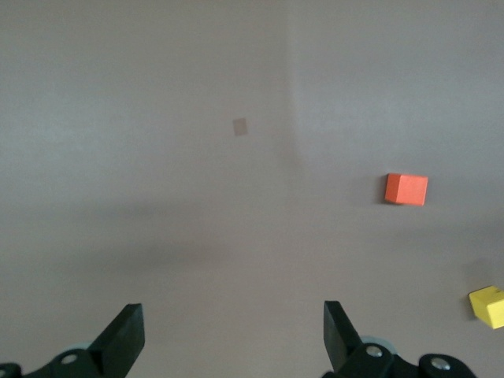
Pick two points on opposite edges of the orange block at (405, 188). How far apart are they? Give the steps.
Physical size ≈ 5.0 cm
Edge pixels: (404, 204), (407, 175)
Size in pixels = √((407 - 404)² + (204 - 175)²) = 29 px
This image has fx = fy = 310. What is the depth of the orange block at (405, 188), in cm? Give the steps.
Depth = focal length · physical size / size in pixels = 310 · 5.0 / 29 = 53.4 cm
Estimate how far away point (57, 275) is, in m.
0.583
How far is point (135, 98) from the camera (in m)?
0.546
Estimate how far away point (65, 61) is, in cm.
53.8
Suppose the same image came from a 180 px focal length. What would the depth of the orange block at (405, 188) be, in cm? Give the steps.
Depth = focal length · physical size / size in pixels = 180 · 5.0 / 29 = 31.0 cm
